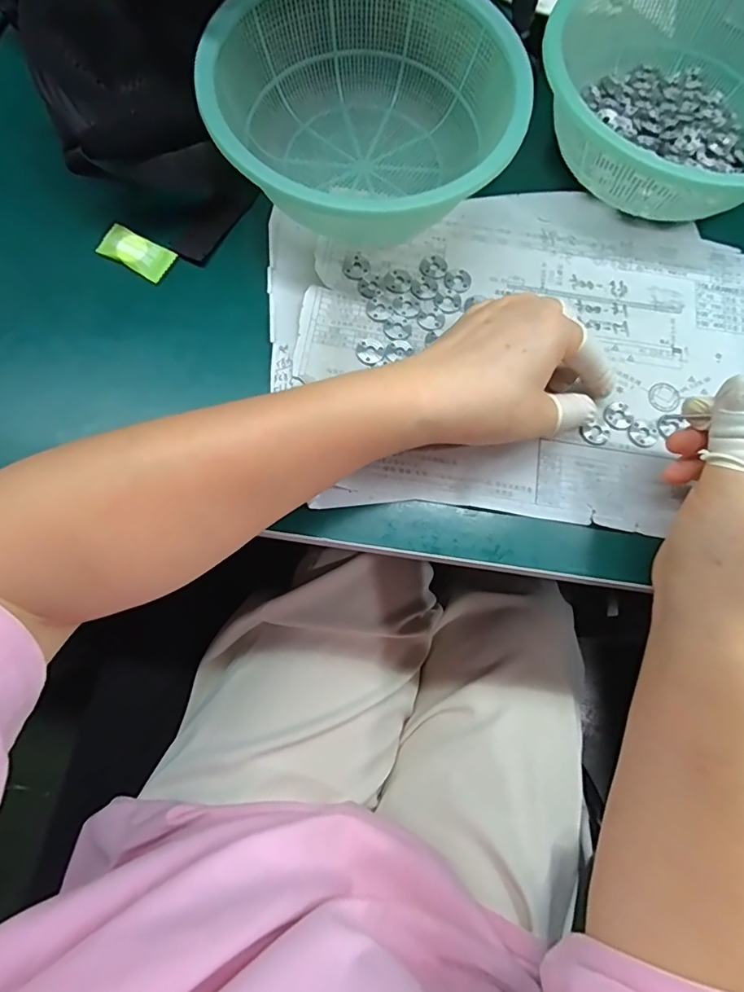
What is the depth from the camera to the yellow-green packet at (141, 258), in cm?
31.6
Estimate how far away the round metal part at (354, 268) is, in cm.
32.0
